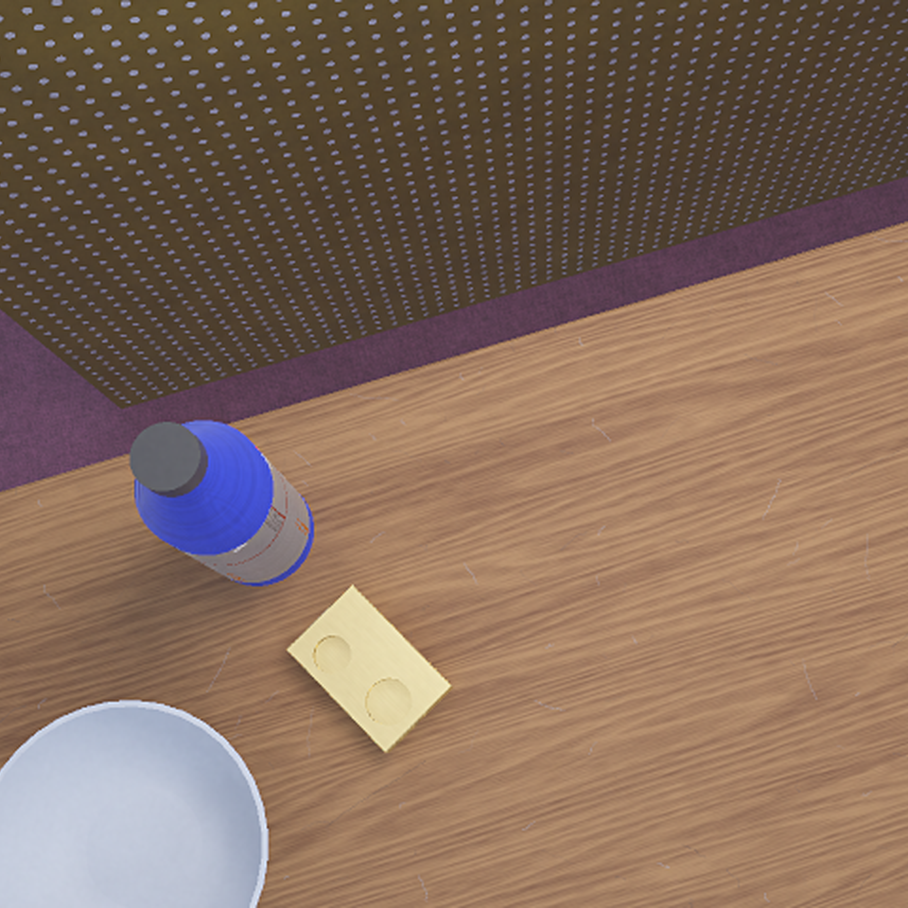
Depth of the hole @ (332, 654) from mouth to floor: 0.5 centimetres
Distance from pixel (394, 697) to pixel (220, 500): 17.2 centimetres
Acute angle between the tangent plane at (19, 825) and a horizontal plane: 54 deg
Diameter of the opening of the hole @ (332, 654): 2.0 centimetres
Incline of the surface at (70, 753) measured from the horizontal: 54 deg
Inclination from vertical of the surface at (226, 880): 49 deg
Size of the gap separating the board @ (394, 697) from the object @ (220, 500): 3.1 centimetres
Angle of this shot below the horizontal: 76 deg
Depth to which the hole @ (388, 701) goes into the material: 0.4 centimetres
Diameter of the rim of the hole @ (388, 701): 2.5 centimetres
